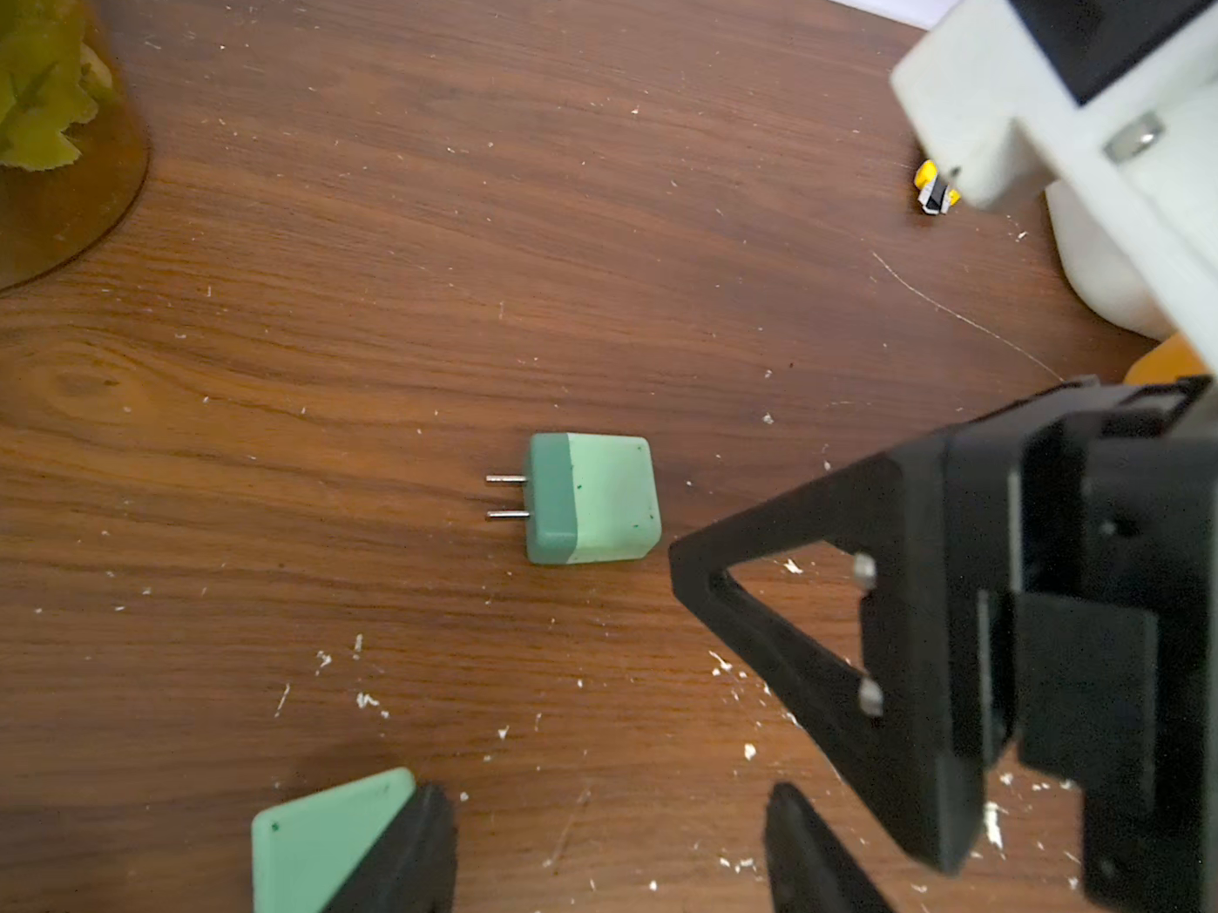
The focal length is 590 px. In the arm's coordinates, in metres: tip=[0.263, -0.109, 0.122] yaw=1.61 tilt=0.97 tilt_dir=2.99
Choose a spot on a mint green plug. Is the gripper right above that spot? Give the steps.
Mint green plug: at (591, 486)
Where the gripper would land: (511, 792)
Error right in the picture ≈ 0.019 m
Error up in the picture ≈ 0.090 m
Picture right, in the arm's axes = (cos(yaw), sin(yaw)) = (cos(1.61), sin(1.61)) = (-0.039, 0.999)
Picture up, in the arm's axes = (-sin(yaw), cos(yaw)) = (-0.999, -0.039)
Move = error right × picture right + error up × picture up = 0.019 × (-0.039, 0.999) + 0.090 × (-0.999, -0.039) = (-0.091, 0.015) m
Target = tip + move = (0.263, -0.109) + (-0.091, 0.015) = (0.172, -0.094) m
Length of the move = √((-0.091)² + 0.015²) = 0.092 m
Lined up (within 0.02 m)? 0.092 ≥ 0.02, so no
